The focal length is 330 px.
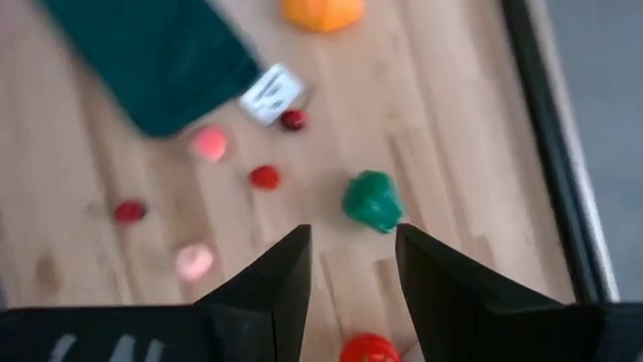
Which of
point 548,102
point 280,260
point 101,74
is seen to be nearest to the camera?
point 280,260

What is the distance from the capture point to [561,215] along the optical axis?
314mm

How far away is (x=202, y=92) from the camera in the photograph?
0.949ft

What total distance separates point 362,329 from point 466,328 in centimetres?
26.9

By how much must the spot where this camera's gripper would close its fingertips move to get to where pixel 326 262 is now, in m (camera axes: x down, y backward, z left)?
(0.058, -0.197, 0.012)

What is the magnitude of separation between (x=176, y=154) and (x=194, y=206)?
51 millimetres

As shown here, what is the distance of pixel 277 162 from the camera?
0.997 ft

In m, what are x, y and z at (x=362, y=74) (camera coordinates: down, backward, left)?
(-0.102, -0.310, -0.033)

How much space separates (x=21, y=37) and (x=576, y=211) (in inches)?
21.18

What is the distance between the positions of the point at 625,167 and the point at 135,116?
1.534 feet

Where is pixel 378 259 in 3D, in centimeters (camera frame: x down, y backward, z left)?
(7.4, -30.9, -4.8)

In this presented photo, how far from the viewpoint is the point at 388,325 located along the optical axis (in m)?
0.31

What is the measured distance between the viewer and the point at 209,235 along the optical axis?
11.79 inches

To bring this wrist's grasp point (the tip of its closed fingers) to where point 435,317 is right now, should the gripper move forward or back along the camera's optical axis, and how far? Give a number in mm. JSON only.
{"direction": "back", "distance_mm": 34}

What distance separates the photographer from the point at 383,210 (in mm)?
269

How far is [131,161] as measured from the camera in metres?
0.30

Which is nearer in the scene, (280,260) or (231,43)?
(280,260)

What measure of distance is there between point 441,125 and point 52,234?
1.225 feet

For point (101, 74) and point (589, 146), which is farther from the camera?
point (589, 146)

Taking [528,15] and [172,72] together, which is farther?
[528,15]

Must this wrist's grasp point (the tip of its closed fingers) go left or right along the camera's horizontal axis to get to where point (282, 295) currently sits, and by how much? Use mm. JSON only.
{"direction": "left", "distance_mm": 20}

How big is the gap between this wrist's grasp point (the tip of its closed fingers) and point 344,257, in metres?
0.20

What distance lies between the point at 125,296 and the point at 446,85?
0.36 m

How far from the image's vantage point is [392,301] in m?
0.31

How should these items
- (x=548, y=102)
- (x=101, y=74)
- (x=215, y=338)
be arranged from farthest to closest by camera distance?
(x=548, y=102)
(x=101, y=74)
(x=215, y=338)

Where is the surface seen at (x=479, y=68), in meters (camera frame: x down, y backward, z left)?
(-0.110, -0.318, -0.149)

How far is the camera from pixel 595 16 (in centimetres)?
31.9
